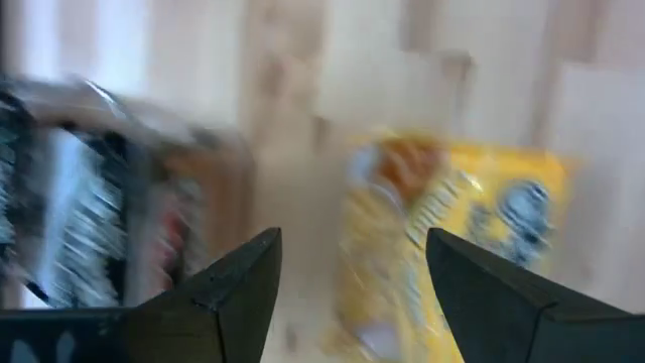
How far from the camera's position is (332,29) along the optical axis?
199 millimetres

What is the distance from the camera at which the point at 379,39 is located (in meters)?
0.193

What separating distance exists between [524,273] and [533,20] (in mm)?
160

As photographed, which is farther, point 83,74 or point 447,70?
point 83,74

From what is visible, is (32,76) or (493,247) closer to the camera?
(493,247)

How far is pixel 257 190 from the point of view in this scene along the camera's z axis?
0.222m

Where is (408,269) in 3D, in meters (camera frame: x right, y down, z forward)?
(0.051, 0.052, 0.200)

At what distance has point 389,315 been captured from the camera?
207mm

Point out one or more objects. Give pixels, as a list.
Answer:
- packet (456, 229)

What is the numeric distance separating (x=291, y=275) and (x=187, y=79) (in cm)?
15.4

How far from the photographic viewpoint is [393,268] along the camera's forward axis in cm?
20.4

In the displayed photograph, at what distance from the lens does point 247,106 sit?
0.218 metres

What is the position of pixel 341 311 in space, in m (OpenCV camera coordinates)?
(0.011, 0.084, 0.216)

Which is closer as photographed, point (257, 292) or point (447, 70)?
point (257, 292)

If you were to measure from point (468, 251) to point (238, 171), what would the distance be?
6.77 inches

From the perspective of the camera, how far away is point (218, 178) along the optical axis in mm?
228

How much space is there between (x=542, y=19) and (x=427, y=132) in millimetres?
81

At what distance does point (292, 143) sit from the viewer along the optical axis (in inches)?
8.38
